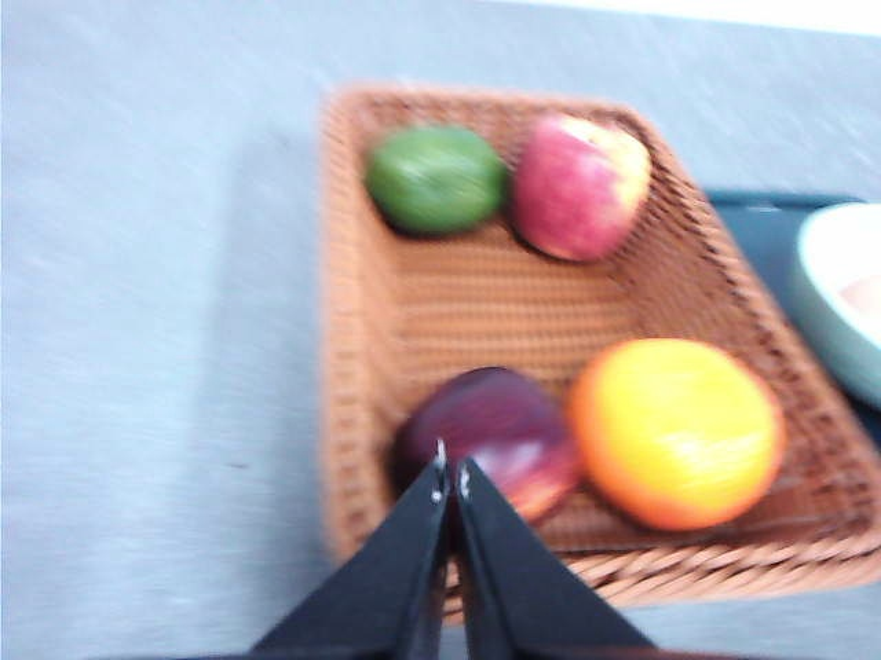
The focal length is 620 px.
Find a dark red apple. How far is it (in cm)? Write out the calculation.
Pixel: (493, 415)
Opposite edges: (409, 418), (575, 458)
Apparent size = sqrt((575 - 409)^2 + (458 - 418)^2) = 171 px
Real size: about 6.0 cm
Distance = focal length * real size / apparent size = 620 * 6.0 / 171 = 21.8 cm
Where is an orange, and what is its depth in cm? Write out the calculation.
Pixel: (677, 426)
Opposite edges: (653, 338), (707, 526)
Apparent size = sqrt((707 - 653)^2 + (526 - 338)^2) = 196 px
Real size: about 7.4 cm
Distance = focal length * real size / apparent size = 620 * 7.4 / 196 = 23.4 cm
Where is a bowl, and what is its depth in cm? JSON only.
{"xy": [840, 237], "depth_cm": 36.0}
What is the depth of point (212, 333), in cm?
31.5
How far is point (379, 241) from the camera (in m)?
0.33
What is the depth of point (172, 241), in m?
0.36
